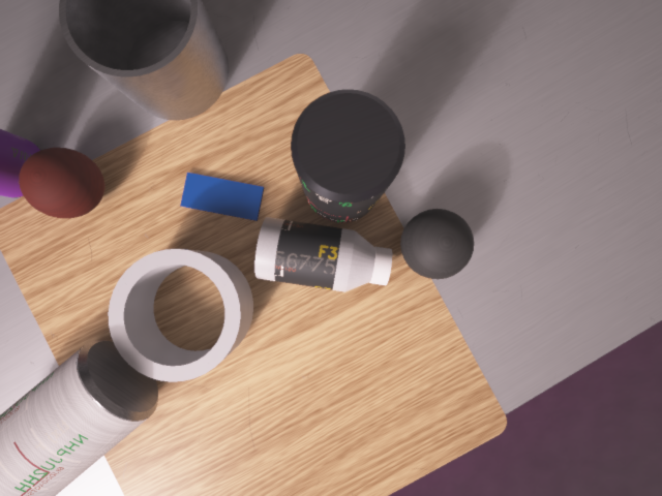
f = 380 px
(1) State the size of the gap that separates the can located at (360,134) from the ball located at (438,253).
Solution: 1.2in
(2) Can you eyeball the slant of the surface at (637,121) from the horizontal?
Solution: 0 degrees
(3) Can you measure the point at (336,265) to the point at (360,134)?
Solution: 4.1in
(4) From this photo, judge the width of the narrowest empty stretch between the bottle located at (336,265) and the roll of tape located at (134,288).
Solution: 0.6in
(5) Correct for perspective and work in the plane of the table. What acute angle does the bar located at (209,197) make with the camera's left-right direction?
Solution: 11 degrees
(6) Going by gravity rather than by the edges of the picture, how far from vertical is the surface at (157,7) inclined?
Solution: 0 degrees
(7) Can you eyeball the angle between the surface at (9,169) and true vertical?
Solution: 0 degrees
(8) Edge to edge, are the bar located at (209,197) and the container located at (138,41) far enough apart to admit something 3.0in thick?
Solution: no
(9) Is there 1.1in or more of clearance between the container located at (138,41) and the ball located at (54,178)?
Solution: yes
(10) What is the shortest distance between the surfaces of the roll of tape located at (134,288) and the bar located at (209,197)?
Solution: 1.4in
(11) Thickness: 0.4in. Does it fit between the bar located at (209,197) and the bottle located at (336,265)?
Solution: yes
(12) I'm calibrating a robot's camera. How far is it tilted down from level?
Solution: 88 degrees
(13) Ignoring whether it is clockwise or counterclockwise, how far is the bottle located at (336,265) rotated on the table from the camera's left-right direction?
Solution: 9 degrees
